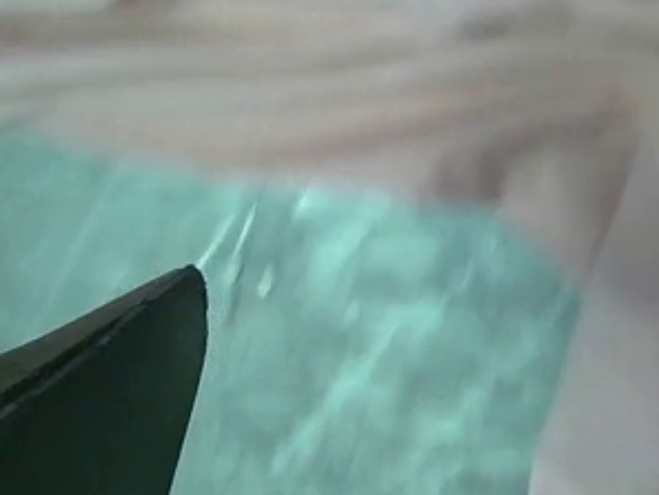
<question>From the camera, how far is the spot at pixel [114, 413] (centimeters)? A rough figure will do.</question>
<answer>12</answer>
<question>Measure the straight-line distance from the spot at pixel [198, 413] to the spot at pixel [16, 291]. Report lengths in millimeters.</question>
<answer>68</answer>
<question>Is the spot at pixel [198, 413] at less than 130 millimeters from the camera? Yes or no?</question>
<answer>no</answer>
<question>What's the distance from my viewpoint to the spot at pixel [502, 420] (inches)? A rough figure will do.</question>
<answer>9</answer>
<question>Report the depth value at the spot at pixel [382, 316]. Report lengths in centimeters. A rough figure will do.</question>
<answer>24</answer>
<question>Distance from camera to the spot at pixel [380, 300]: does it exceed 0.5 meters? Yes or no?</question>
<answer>no</answer>
